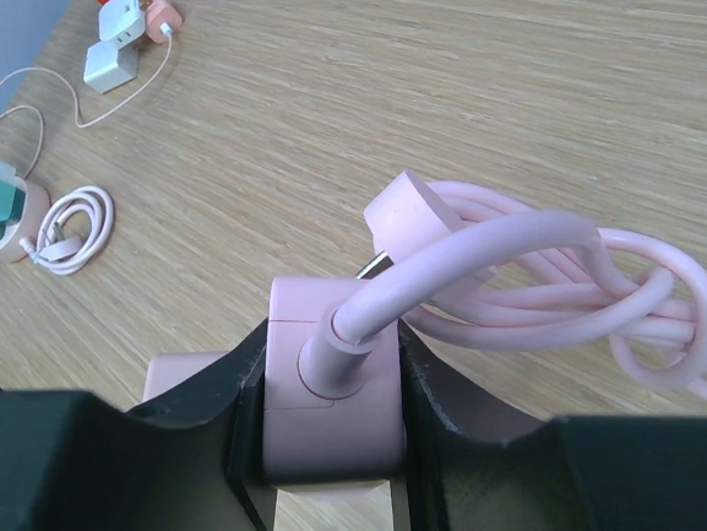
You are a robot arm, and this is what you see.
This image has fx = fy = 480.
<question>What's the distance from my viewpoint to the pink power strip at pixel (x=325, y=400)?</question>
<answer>100 mm</answer>
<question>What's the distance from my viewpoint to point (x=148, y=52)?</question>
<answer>570 mm</answer>
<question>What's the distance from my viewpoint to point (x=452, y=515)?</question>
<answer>64 mm</answer>
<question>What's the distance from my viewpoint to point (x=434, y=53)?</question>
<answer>396 mm</answer>
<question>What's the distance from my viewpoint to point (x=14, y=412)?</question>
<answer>33 mm</answer>
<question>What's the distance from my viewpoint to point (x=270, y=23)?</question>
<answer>494 mm</answer>
